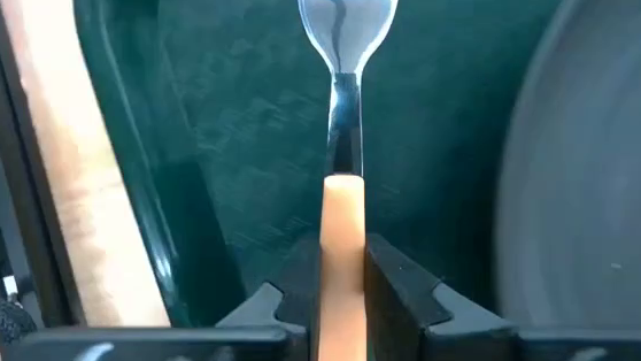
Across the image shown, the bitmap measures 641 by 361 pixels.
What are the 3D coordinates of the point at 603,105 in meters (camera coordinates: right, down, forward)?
(0.107, -0.028, 0.142)

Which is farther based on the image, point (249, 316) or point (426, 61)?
point (426, 61)

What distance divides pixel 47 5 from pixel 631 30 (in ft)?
0.732

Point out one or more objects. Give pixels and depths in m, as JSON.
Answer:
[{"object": "fork", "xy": [342, 116], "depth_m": 0.111}]

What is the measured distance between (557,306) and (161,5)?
192 mm

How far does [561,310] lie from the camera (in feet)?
0.468

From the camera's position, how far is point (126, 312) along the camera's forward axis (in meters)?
0.144

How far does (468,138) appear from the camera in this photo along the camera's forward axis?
141 millimetres

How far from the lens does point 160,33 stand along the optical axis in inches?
5.68

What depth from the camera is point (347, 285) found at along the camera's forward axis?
9.4cm

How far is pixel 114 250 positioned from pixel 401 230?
0.113 metres

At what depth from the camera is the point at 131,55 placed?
0.469 ft

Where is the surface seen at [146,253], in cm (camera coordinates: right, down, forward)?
(-6.9, 2.9, 14.4)

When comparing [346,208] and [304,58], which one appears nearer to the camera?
[346,208]

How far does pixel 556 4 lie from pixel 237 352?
0.535 ft

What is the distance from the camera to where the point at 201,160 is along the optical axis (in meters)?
0.144

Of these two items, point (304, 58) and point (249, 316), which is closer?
point (249, 316)

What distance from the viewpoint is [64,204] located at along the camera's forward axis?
5.70 inches
